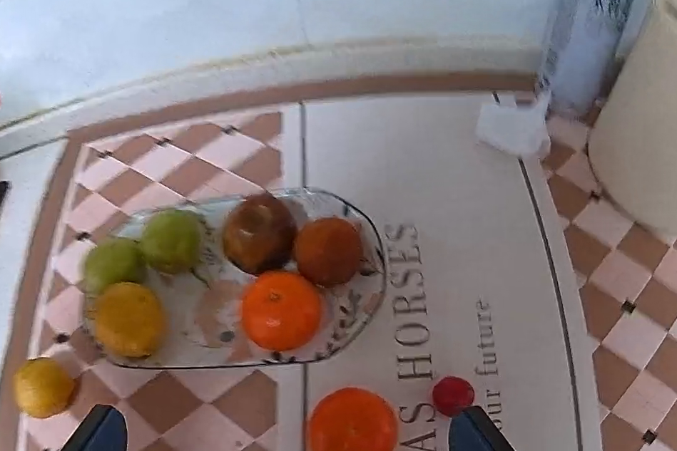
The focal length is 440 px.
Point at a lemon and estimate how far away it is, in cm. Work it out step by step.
Location: (128, 315)
Edges: (128, 282), (128, 357)
Size in the image = 357 − 282 = 75 px
True size ≈ 6.1 cm
Distance from the camera = focal length × true size / size in the image = 440 × 6.1 / 75 = 35.8 cm
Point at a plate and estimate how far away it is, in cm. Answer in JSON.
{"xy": [203, 298], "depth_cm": 38.8}
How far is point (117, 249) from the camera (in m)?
0.366
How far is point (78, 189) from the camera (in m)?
0.490
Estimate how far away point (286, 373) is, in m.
0.355
